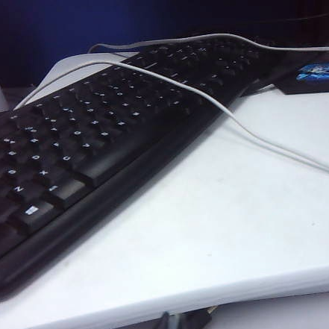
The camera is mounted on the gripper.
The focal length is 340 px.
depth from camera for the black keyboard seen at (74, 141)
Approximately 24.2cm.
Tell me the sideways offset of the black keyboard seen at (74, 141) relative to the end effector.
From here, 8.6cm left.
